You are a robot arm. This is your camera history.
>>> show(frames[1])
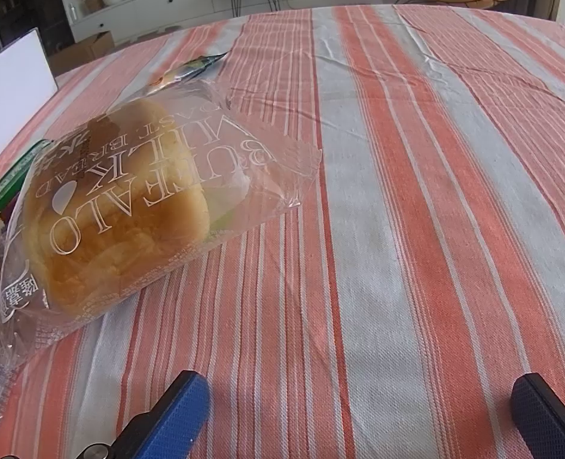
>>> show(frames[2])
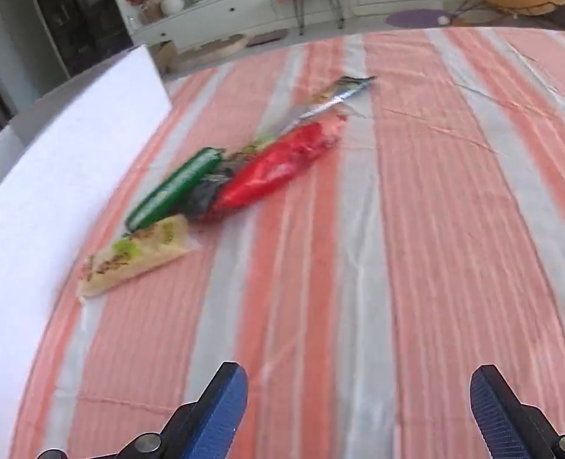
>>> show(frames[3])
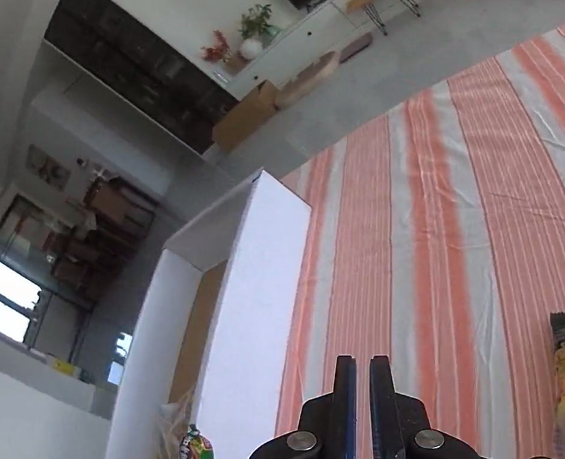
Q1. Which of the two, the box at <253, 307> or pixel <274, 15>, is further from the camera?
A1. Pixel <274, 15>.

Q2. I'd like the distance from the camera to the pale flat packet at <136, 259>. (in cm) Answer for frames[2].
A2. 23.2 centimeters.

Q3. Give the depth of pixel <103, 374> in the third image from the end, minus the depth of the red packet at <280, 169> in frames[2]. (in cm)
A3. -11.6 centimeters.

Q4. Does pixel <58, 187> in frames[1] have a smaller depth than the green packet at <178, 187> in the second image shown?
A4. Yep.

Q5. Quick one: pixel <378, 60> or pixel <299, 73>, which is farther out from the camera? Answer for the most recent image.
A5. Pixel <299, 73>.

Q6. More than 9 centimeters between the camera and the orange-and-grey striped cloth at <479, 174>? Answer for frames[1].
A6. Yep.

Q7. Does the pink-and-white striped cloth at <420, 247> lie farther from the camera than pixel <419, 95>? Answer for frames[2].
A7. Nope.

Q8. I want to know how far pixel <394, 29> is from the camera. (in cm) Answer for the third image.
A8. 212.9 centimeters.

